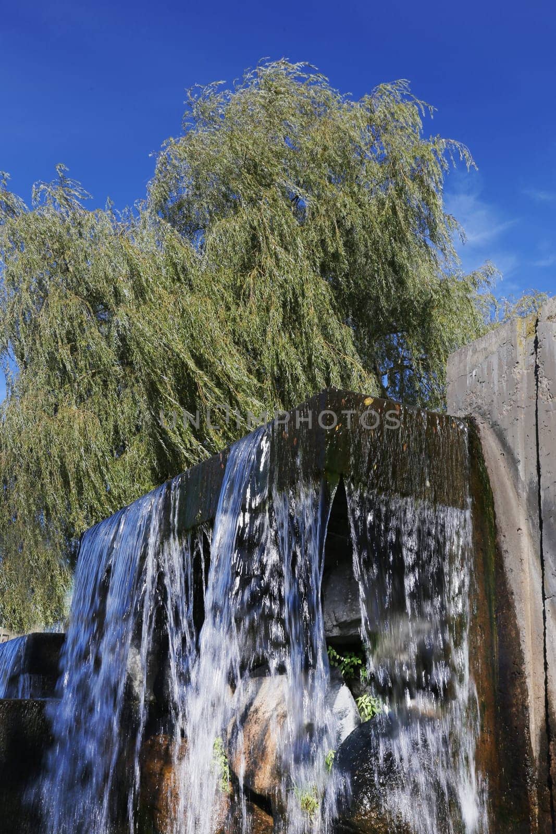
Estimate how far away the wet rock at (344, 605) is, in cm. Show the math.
Endpoints: (339, 564), (346, 638)
True size ≈ 36.5 cm
Size in the image = √((346 - 339)² + (638 - 564)²) = 74 px
Focal length ≈ 740 px
Depth = focal length × true size / size in the image = 740 × 36.5 / 74 = 365.0 cm
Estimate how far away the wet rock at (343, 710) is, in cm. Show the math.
Endpoints: (331, 666), (348, 736)
True size ≈ 35.2 cm
Size in the image = √((348 - 331)² + (736 - 666)²) = 72 px
Depth = focal length × true size / size in the image = 740 × 35.2 / 72 = 361.8 cm
